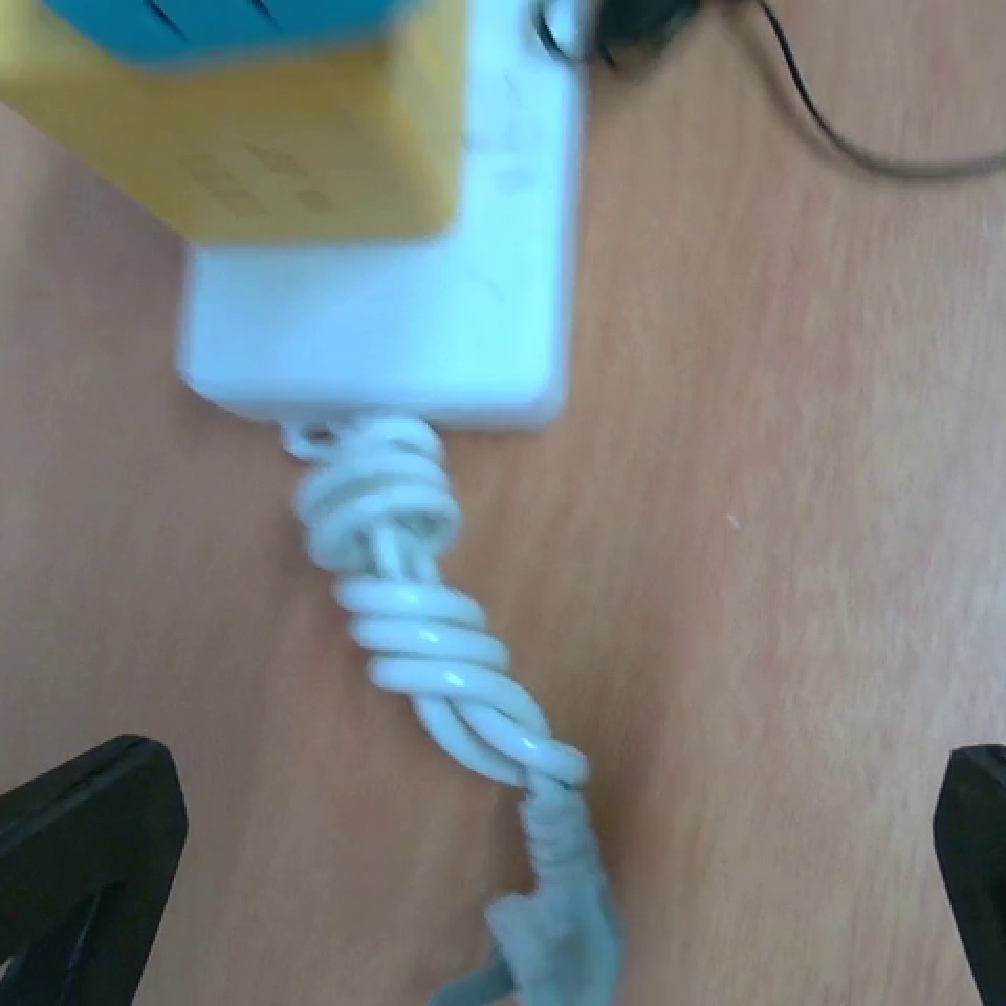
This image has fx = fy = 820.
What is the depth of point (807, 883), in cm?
16.9
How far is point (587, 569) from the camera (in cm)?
18.3
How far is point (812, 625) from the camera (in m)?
0.175
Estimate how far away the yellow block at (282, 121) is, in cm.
13.4
